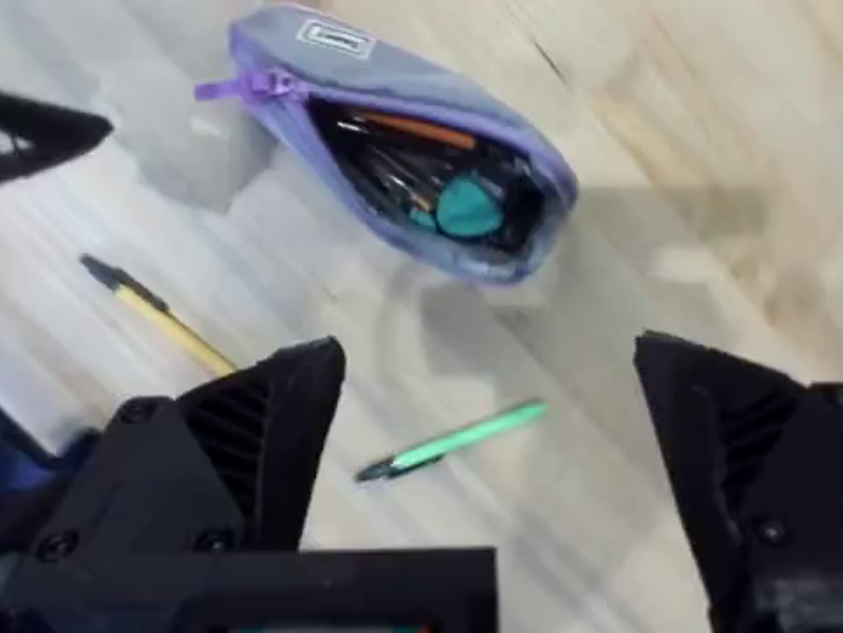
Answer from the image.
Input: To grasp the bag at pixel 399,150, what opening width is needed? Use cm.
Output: Best guess: 9.3 centimeters.
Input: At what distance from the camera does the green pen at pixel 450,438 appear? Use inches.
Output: Somewhere near 17.7 inches.
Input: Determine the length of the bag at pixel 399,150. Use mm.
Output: That's around 207 millimeters.
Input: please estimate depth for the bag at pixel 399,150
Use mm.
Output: 391 millimeters, roughly.
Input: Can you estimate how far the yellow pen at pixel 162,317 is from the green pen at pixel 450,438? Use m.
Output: roughly 0.214 meters
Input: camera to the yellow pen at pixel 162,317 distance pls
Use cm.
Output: Close to 44.0 centimeters.
